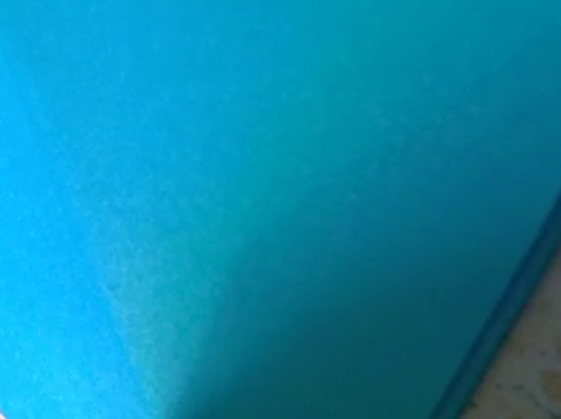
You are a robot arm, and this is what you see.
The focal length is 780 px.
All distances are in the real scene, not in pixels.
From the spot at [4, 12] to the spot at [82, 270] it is 32mm.
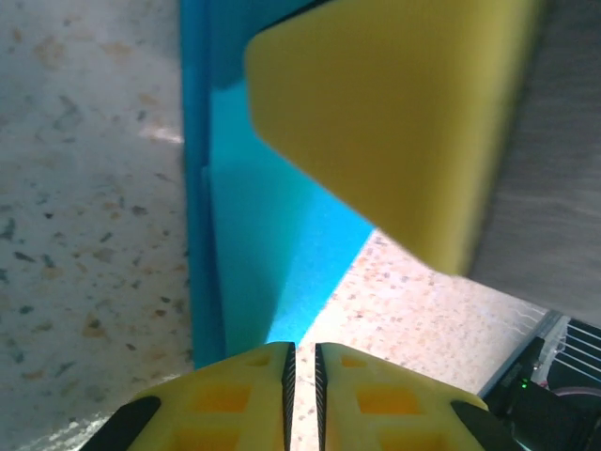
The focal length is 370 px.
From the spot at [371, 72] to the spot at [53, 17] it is 46mm.
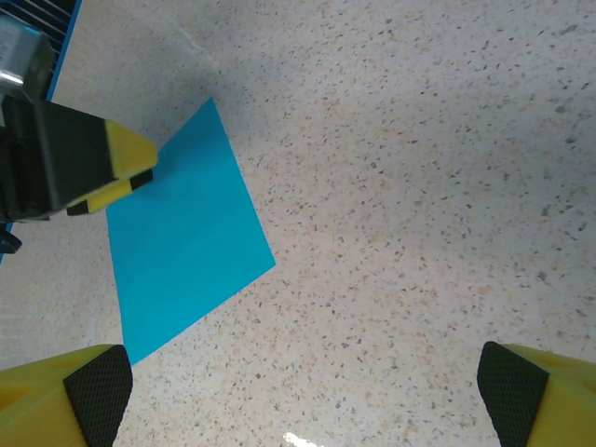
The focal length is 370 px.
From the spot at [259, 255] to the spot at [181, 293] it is 91mm.
